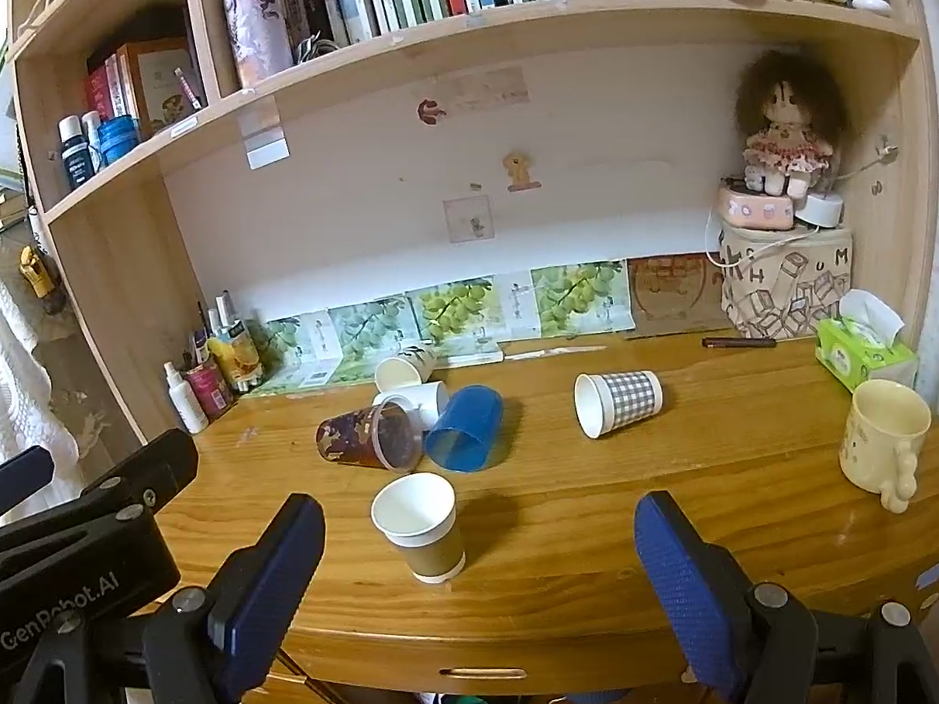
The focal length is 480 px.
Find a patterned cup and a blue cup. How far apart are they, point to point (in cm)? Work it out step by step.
Patterned cup: at (610, 402), depth ≈ 49.8 cm
Blue cup: at (463, 437), depth ≈ 52.8 cm
Difference across the image ≈ 16.2 cm
Depth difference = 52.8 − 49.8 = 3.0 cm
Total distance = √(difference across the image² + depth difference²) = √(16.2² + 3.0²) = 16.5 cm
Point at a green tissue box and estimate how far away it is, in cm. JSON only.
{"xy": [854, 356], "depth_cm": 44.8}
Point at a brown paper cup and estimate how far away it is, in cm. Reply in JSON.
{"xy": [416, 509], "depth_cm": 39.5}
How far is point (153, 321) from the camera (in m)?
0.70
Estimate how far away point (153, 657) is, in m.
0.06
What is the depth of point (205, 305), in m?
0.84
